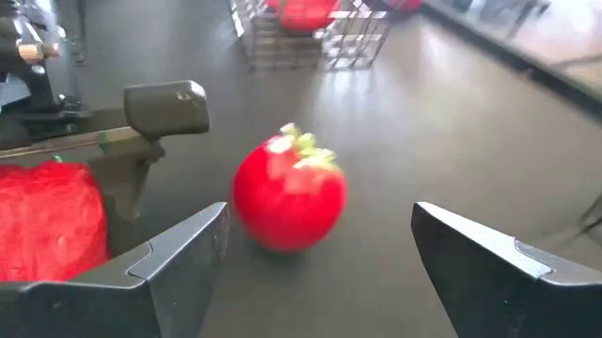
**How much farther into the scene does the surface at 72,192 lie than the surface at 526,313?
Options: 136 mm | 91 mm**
91 mm

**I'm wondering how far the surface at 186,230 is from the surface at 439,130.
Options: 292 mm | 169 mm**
292 mm

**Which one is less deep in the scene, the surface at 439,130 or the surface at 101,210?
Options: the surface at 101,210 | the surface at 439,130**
the surface at 101,210

